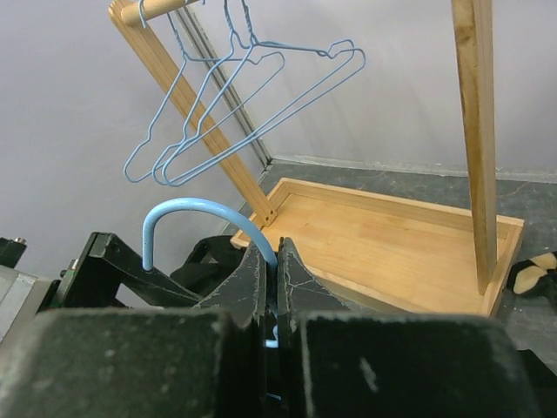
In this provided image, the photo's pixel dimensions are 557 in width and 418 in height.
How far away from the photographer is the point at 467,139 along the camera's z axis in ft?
1.148

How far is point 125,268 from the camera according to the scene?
250 millimetres

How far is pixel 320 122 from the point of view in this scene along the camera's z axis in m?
0.895

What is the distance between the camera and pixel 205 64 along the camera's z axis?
945mm

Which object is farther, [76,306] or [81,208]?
[81,208]

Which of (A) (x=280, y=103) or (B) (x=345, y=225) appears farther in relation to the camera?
(A) (x=280, y=103)

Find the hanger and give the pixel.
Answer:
(200, 206)

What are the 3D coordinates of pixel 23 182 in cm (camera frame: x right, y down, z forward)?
(-50.8, -5.5, 67.1)

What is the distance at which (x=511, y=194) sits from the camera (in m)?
0.679

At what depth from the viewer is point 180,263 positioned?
0.983 m

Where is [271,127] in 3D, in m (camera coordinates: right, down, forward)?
(-0.019, -0.247, 1.019)

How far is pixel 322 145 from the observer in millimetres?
965

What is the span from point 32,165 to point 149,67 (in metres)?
0.320

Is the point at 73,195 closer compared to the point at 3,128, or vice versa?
the point at 3,128

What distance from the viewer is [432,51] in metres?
0.603

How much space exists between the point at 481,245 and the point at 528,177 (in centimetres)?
32.9

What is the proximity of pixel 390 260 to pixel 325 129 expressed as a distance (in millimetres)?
401

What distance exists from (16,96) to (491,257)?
0.875m
